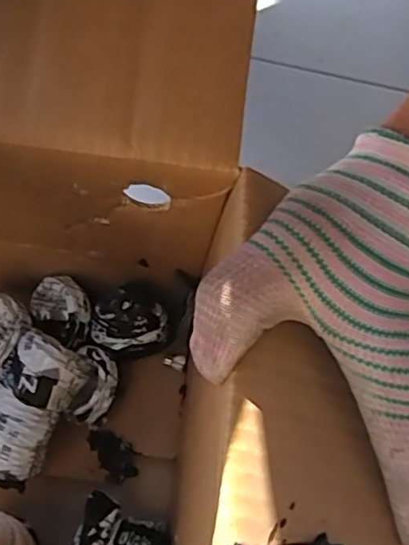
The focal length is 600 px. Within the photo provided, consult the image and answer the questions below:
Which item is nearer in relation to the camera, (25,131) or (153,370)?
(25,131)

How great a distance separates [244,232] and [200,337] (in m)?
0.051

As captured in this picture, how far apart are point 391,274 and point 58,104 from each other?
15.7 cm

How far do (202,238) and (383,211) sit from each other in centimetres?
11.3

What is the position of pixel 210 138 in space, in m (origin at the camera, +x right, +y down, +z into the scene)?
(0.002, -0.058, 0.268)

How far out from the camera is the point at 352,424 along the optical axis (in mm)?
256

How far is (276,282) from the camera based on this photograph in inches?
8.97

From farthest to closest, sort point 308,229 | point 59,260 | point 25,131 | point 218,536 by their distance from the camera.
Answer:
point 59,260 > point 25,131 > point 308,229 > point 218,536

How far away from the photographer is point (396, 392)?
0.781 ft

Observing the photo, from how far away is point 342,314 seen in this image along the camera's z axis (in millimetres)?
236

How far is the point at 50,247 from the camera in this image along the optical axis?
372mm

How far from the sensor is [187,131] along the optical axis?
0.267 m

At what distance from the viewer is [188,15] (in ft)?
0.909

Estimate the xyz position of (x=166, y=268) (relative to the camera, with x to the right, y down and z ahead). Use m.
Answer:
(-0.025, -0.002, 0.375)

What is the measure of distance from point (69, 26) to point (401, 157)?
0.153 m

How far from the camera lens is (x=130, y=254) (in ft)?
1.203

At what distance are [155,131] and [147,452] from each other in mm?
221

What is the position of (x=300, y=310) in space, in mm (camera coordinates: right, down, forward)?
(36, 15, 236)

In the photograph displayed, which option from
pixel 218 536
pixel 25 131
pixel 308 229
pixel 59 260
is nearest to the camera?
pixel 218 536

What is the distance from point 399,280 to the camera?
241 mm

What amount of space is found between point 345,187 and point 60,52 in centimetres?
13.8

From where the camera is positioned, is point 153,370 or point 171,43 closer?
point 171,43

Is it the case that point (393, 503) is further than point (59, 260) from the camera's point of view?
No
